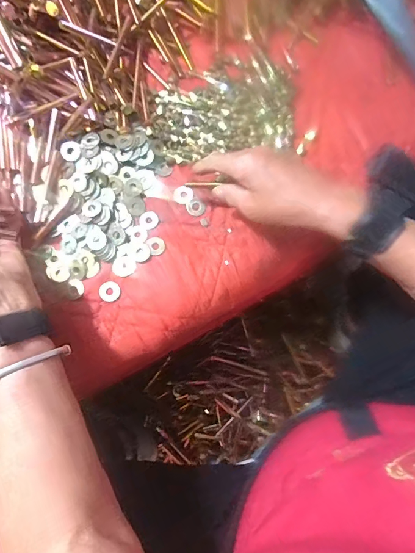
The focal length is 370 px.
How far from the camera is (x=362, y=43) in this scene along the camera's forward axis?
0.468m

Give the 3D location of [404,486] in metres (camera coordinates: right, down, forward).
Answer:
(0.131, 0.139, 0.245)

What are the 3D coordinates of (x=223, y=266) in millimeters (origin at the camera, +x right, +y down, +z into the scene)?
(18, -11, 418)

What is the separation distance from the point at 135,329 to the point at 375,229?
0.848 ft

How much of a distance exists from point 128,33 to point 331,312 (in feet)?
1.979

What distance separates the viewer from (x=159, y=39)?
0.470 meters

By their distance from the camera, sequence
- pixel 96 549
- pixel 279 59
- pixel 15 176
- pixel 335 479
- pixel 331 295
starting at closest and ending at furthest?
pixel 96 549
pixel 335 479
pixel 15 176
pixel 279 59
pixel 331 295

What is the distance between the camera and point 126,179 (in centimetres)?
43.6

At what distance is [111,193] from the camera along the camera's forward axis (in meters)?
0.431

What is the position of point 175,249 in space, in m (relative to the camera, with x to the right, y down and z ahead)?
(-0.037, -0.030, 0.423)

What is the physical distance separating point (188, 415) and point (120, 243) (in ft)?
1.381

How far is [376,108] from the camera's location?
17.73 inches

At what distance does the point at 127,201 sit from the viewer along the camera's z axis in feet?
1.421

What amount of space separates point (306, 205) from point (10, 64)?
383mm

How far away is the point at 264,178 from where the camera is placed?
336mm

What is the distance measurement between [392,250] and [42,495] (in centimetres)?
32.8

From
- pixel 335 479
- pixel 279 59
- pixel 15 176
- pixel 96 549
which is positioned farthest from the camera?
pixel 279 59

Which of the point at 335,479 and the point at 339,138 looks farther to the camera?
the point at 339,138

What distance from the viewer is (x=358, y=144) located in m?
0.445

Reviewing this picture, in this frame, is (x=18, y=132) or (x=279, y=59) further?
(x=279, y=59)

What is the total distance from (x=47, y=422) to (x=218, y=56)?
18.33 inches

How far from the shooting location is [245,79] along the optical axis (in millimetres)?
465
